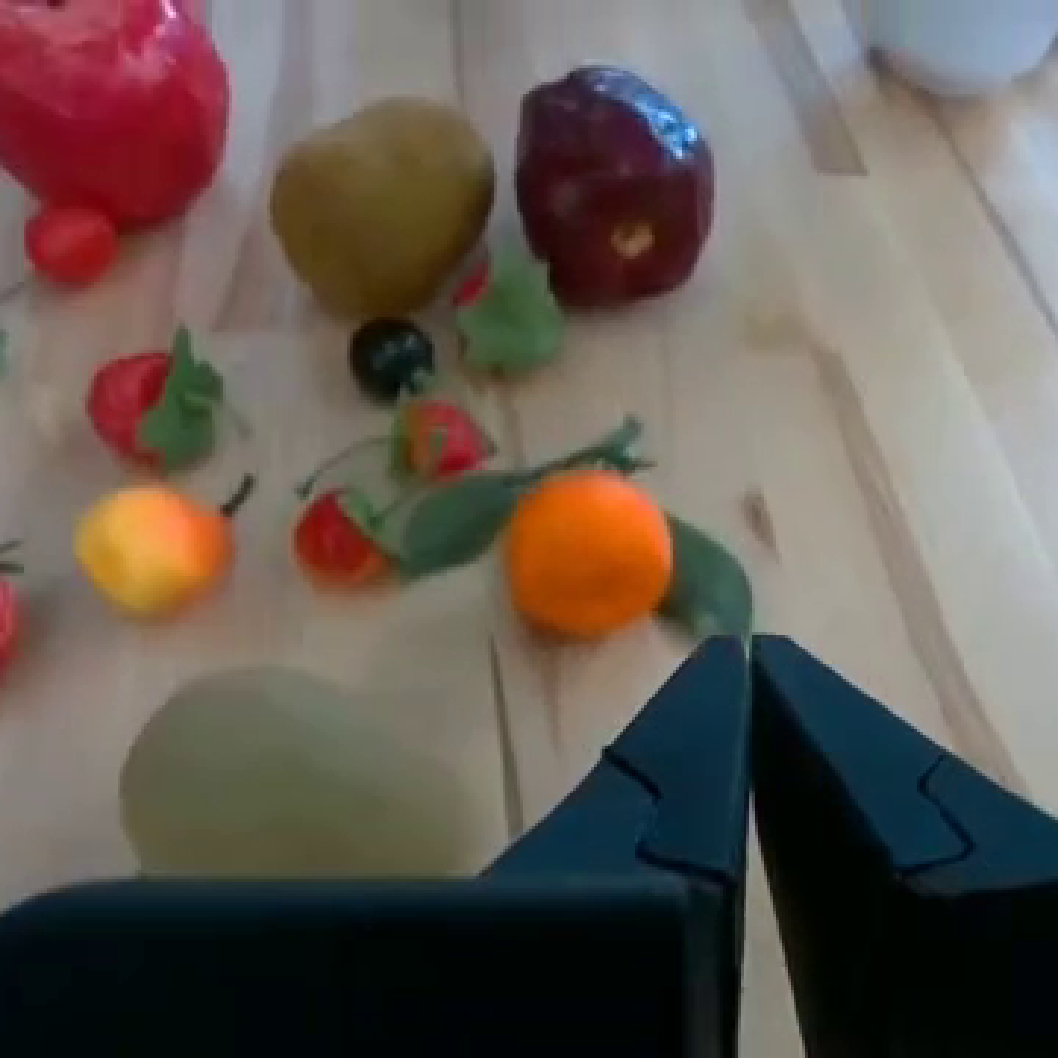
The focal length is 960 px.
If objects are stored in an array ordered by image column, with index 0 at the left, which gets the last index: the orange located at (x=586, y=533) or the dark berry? The orange
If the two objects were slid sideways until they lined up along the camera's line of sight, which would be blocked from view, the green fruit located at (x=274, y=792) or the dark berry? The dark berry
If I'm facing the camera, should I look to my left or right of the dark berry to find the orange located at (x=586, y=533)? Left
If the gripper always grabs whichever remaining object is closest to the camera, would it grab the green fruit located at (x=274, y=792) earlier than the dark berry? Yes
